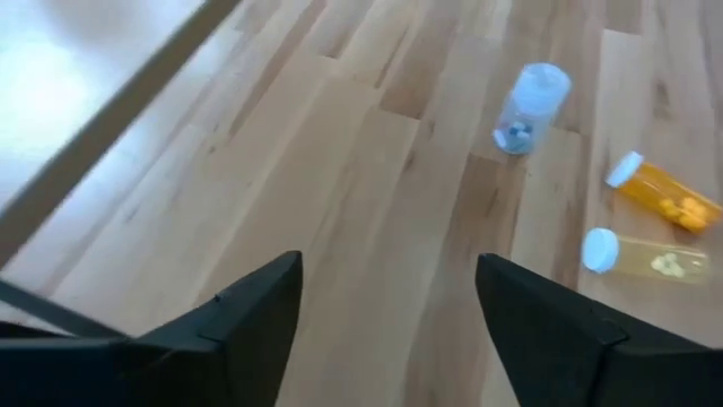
**Question:** If someone blew on the white cap @ [601, 244] from the side facing the middle of the photo, which way would it drift in the image, left or right?
**Answer:** Right.

**Question:** Is the strip of image to the left of the white cap @ [601, 244] wider than the strip to its right?
**Answer:** Yes.

